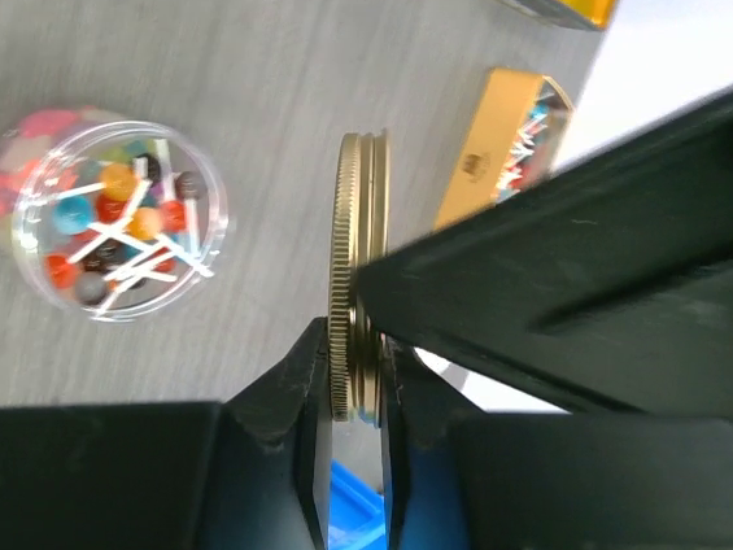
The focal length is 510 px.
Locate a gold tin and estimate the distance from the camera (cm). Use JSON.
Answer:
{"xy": [502, 155], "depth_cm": 45.4}

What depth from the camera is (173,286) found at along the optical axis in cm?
23.5

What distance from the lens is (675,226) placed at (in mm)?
76

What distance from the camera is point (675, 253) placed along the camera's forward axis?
7.6 cm

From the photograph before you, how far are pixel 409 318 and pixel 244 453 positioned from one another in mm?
53

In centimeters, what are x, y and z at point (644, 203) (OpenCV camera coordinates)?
(4.2, -1.1, 7.7)

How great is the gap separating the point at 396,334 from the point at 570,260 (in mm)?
33

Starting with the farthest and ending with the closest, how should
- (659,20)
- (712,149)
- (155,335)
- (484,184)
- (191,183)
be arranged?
(659,20) → (484,184) → (155,335) → (191,183) → (712,149)

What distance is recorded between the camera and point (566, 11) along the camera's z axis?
434 millimetres

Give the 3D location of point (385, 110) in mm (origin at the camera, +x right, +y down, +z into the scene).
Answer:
(14, -122, 378)

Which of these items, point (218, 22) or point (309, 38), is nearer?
point (218, 22)

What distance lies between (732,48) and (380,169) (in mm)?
657

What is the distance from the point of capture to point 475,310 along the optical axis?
0.291 ft

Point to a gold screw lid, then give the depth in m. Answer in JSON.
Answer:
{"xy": [360, 219], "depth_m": 0.119}

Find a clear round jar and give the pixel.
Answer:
(107,219)

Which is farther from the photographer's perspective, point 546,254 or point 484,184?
point 484,184

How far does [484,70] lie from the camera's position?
1.504 feet

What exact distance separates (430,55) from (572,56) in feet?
0.968

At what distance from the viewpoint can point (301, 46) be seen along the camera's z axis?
11.73 inches

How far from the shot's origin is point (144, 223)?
0.694 ft
